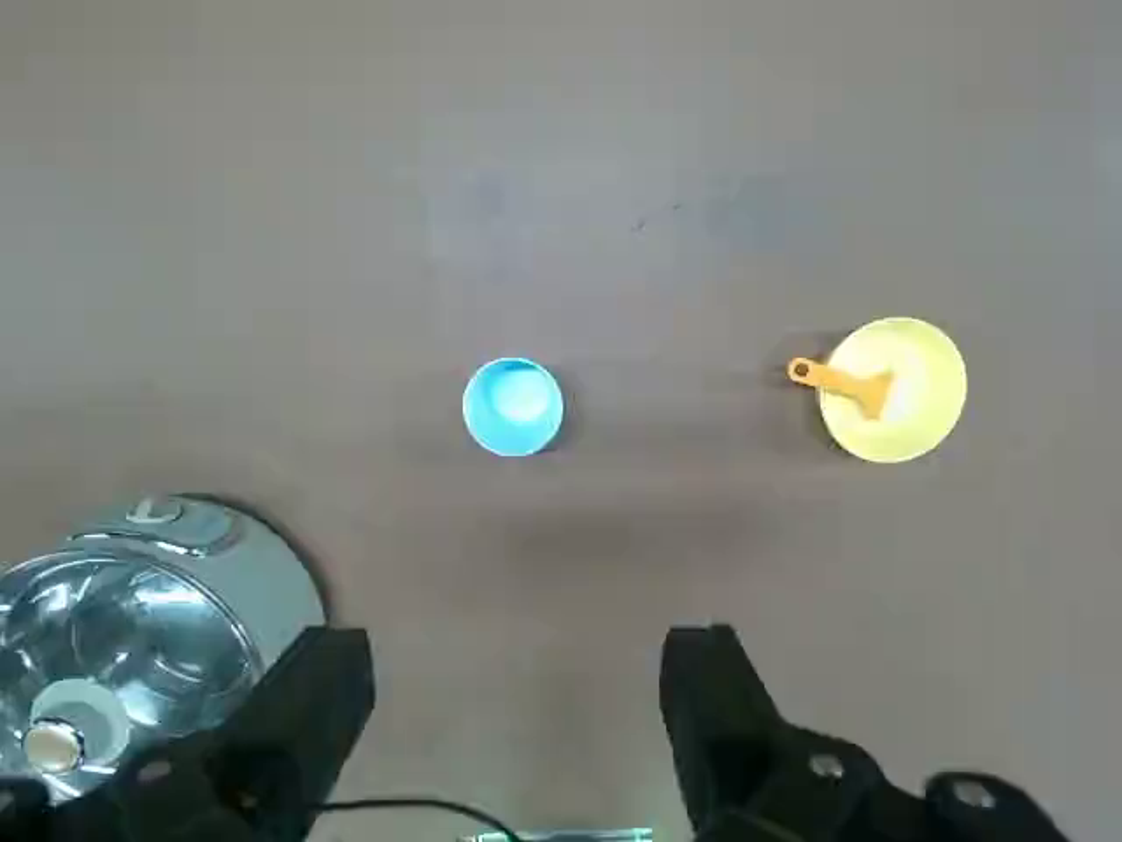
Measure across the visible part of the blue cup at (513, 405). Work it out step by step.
Actual size ≈ 8.1 cm
Opposite edges: (513, 358), (513, 455)
Apparent size = 455 - 358 = 97 px
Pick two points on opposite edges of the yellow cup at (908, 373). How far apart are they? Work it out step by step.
Actual size ≈ 12.0 cm
Opposite edges: (839, 443), (947, 335)
Apparent size = √((947 - 839)² + (443 - 335)²) = 153 px
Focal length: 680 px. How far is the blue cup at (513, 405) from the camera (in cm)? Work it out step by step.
Depth = focal length · actual size / apparent size = 680 · 8.1 / 97 = 56.8 cm
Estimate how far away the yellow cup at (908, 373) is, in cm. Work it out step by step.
Depth = focal length · actual size / apparent size = 680 · 12.0 / 153 = 53.3 cm
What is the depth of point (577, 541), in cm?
62.4
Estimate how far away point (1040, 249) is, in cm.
56.7
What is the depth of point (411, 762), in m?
0.675
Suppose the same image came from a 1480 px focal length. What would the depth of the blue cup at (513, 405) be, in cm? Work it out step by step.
Depth = focal length · actual size / apparent size = 1480 · 8.1 / 97 = 123.6 cm
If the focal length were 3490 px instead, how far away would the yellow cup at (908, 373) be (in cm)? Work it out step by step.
Depth = focal length · actual size / apparent size = 3490 · 12.0 / 153 = 273.7 cm
